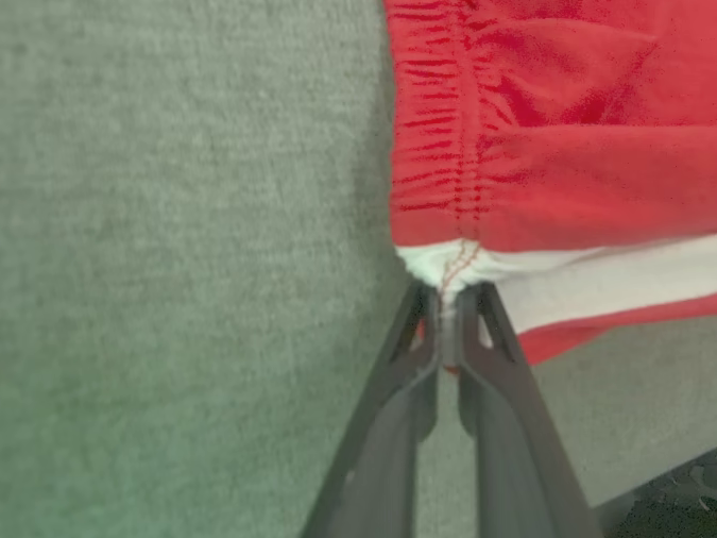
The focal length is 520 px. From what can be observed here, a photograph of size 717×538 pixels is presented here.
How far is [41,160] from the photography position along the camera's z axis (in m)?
0.096

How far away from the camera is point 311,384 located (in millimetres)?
107

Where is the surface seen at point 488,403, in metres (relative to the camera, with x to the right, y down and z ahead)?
(0.019, 0.020, 0.073)

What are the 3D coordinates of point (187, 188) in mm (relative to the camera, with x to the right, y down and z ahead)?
(-31, -15, 103)

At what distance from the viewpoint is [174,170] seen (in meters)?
0.102

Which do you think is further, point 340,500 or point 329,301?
point 329,301

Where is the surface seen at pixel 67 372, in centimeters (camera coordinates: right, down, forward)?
(-4.8, 1.7, 9.4)

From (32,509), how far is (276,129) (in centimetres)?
7.8

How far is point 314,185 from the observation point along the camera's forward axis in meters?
0.111

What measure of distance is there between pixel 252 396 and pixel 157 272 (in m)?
0.029

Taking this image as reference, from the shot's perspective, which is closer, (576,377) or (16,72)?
(16,72)

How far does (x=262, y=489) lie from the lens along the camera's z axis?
10.3 centimetres

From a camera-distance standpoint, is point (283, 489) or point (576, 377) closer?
point (283, 489)

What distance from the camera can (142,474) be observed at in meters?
0.096

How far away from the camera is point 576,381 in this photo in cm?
13.3

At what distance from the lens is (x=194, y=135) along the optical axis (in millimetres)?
104

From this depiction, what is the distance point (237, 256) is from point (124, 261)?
19 millimetres

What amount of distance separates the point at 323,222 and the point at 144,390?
4.5cm

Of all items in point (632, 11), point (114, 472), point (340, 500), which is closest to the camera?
point (340, 500)

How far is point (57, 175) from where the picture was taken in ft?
0.316

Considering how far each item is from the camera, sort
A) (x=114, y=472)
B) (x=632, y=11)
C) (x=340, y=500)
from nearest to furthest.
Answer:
(x=340, y=500)
(x=114, y=472)
(x=632, y=11)

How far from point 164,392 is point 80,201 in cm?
3.6
